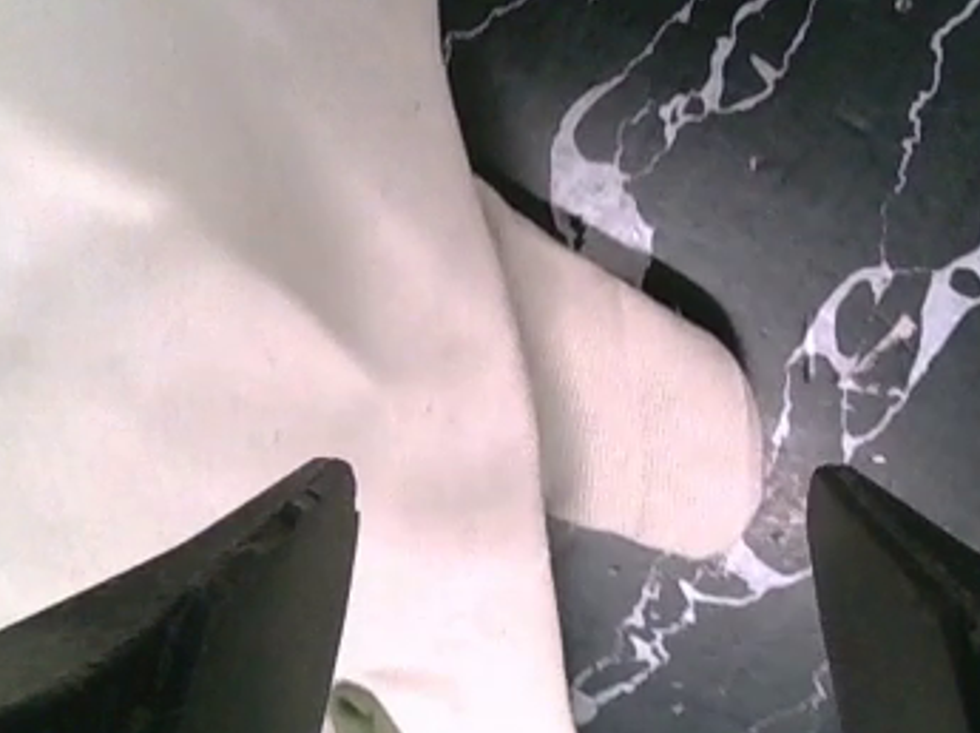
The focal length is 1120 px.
Q1. Should the end effector go left or right so it's aligned with the white glove located at [92, 231]?
A1. left

Q2. how much further does the gripper need to advance to be level with the white glove located at [92, 231]
Answer in centimeters.
A2. 3.5cm

